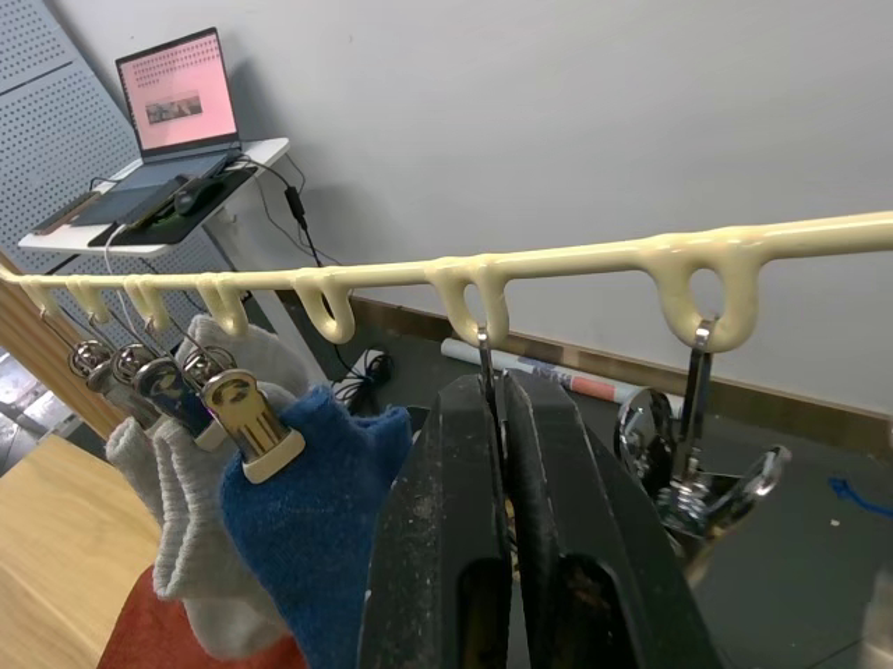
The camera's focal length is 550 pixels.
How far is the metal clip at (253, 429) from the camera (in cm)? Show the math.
Actual span ~ 2.8 cm
Endpoints: (213, 378), (281, 466)
Span in the image = sqrt((281 - 213)**2 + (466 - 378)**2) = 111 px
Depth = focal length * actual span / span in the image = 550 * 2.8 / 111 = 13.9 cm
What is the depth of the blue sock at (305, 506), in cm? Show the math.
Actual span ~ 5.5 cm
Endpoints: (279, 611), (333, 397)
Span in the image = sqrt((333 - 279)**2 + (611 - 397)**2) = 221 px
Depth = focal length * actual span / span in the image = 550 * 5.5 / 221 = 13.7 cm
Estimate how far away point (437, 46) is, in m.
0.845
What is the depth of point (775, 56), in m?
0.624
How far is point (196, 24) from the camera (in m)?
1.088
